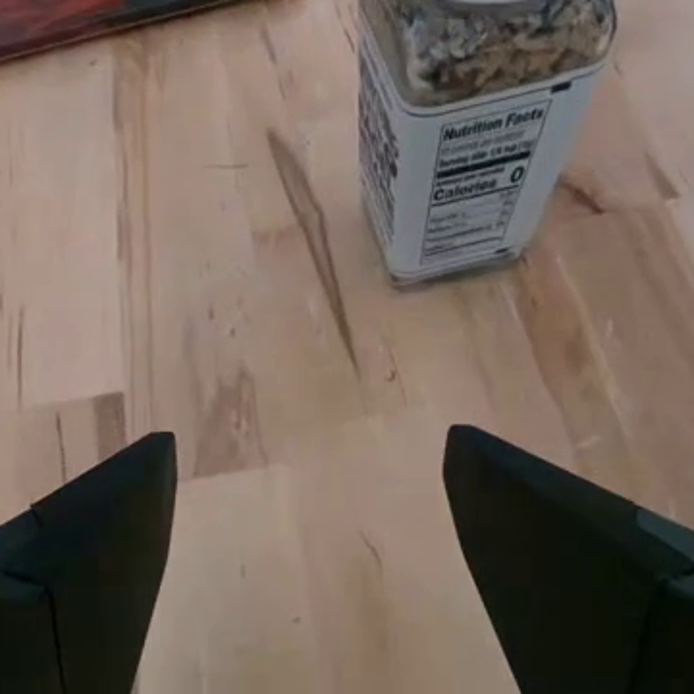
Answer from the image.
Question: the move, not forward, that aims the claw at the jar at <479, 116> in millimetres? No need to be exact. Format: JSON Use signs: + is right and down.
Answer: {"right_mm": 35, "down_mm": -57}

